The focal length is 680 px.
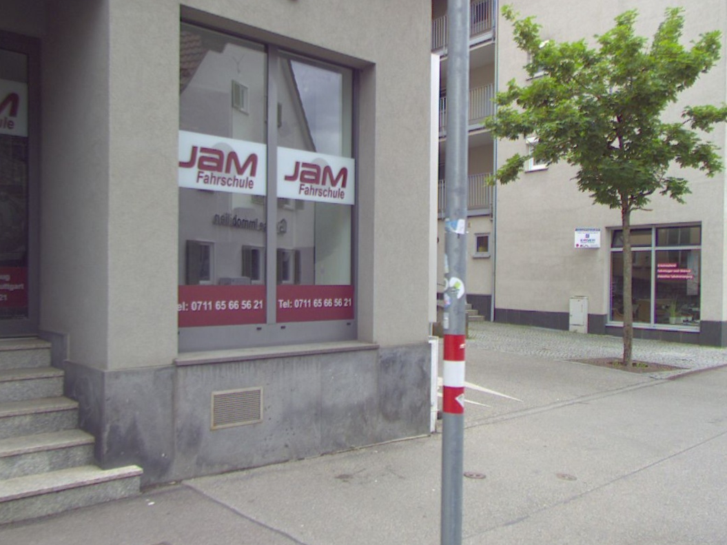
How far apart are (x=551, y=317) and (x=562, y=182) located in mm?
3739

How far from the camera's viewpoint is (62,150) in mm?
4933

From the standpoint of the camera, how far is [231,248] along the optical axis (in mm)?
6138

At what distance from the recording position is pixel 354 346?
5837 millimetres

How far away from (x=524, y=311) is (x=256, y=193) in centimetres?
1661

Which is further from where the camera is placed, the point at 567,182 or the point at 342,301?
the point at 567,182

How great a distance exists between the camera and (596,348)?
14609 millimetres

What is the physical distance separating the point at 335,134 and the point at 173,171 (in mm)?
2179

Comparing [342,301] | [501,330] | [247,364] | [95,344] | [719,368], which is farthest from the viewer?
[501,330]

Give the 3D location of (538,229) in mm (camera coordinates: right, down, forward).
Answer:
(5111, -1207, 20592)

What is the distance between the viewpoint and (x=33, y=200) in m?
5.17

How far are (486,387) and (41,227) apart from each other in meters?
6.07

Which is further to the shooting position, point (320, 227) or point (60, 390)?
point (320, 227)

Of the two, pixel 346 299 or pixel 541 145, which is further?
pixel 541 145

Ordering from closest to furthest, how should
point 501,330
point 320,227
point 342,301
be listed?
point 342,301
point 320,227
point 501,330

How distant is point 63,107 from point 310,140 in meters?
2.72

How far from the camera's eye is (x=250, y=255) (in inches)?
316

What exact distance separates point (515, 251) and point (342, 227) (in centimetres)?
1563

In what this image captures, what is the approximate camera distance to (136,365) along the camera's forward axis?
445cm

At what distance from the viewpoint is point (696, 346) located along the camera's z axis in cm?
1596

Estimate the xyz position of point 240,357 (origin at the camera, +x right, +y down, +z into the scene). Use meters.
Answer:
(-0.91, 0.60, 4.97)

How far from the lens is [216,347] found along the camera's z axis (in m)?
5.12

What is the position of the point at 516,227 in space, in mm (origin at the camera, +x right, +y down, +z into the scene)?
(4606, -1299, 21223)
